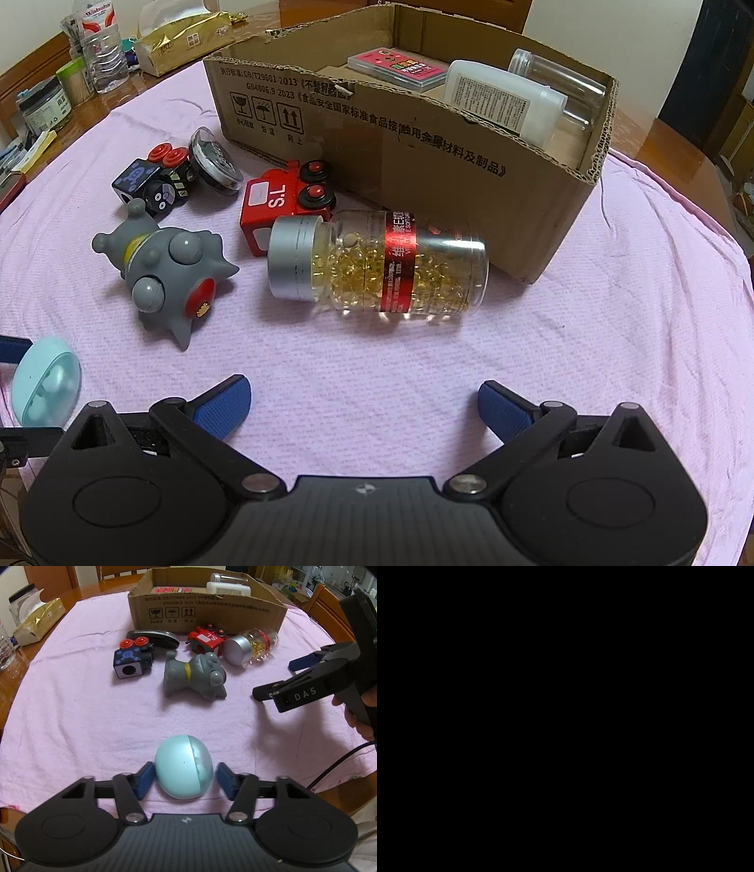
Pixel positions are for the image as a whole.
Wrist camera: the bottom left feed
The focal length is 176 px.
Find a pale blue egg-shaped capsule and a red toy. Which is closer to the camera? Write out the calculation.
Pale blue egg-shaped capsule: pixel (184, 766), depth ≈ 13.7 cm
Red toy: pixel (207, 640), depth ≈ 21.4 cm
Comparison: 13.7 < 21.4
Closer to the camera: pale blue egg-shaped capsule
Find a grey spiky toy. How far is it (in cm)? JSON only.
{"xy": [196, 675], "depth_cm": 17.5}
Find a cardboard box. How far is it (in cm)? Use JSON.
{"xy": [212, 613], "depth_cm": 22.3}
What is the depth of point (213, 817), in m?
0.06
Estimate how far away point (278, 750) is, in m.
0.18
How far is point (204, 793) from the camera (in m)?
0.14
